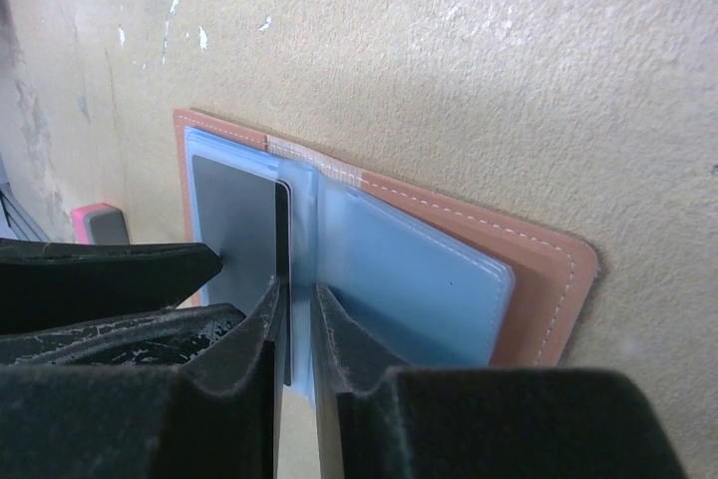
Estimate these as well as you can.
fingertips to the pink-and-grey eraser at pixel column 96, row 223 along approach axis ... 100 millimetres.
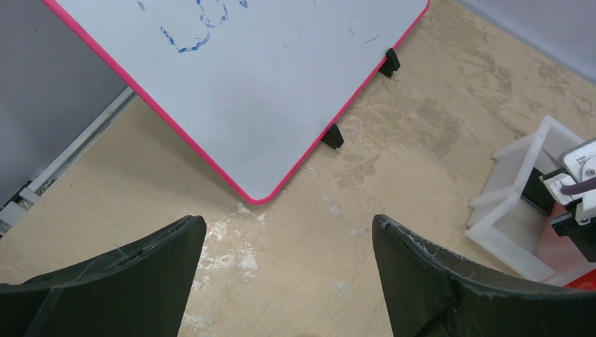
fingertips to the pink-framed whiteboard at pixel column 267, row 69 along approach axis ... 200 millimetres.
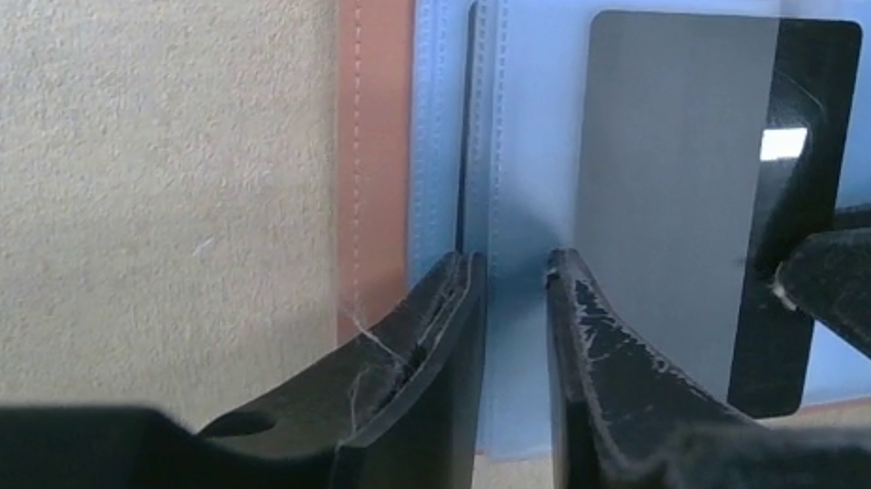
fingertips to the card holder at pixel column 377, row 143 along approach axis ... 16 millimetres.
